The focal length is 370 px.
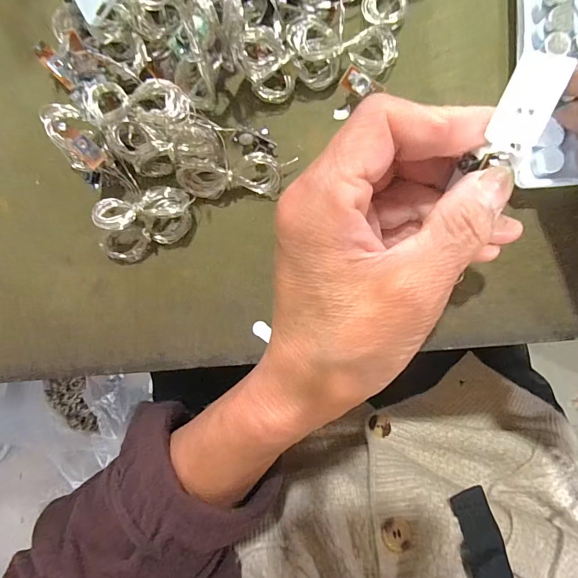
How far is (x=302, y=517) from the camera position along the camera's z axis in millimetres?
276

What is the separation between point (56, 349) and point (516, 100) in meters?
0.247

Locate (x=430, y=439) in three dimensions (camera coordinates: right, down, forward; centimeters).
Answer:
(12.1, 12.8, 32.1)

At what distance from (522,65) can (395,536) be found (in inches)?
11.07

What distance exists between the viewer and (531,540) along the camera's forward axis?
0.270 meters

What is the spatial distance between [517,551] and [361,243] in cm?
27.5

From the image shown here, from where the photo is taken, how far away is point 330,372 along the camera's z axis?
0.131 metres

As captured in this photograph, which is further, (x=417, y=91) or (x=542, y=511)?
(x=542, y=511)

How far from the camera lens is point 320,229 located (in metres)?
0.124

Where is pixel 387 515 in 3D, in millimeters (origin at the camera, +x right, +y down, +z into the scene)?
(70, 160, 267)

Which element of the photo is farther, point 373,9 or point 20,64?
point 20,64

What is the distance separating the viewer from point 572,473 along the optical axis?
0.312 m

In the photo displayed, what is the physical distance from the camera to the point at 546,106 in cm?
12.5

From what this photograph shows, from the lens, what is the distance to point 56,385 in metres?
0.769

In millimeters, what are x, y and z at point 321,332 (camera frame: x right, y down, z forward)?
(12, 15, 131)

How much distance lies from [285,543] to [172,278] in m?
0.207

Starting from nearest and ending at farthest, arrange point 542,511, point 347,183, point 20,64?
1. point 347,183
2. point 20,64
3. point 542,511

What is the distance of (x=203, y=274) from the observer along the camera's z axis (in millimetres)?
203

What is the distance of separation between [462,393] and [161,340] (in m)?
0.274

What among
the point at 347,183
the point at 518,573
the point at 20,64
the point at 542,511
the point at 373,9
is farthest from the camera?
the point at 542,511

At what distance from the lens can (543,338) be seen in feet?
0.624

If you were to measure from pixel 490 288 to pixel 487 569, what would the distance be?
20.4 centimetres
